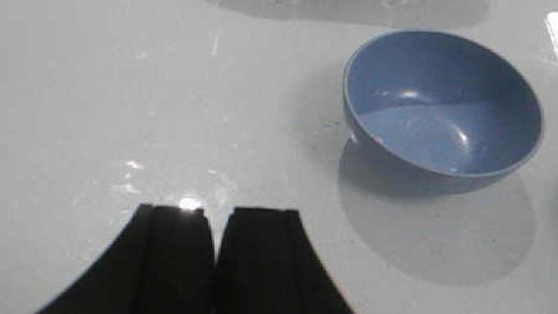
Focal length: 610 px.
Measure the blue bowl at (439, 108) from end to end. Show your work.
Real size: about 13.3 cm
Edge pixels: (347, 64), (531, 156)
Size in pixels = sqrt((531 - 347)^2 + (156 - 64)^2) = 206 px
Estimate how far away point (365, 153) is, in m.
0.425
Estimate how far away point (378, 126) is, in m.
0.473
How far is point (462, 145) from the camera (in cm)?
46.5
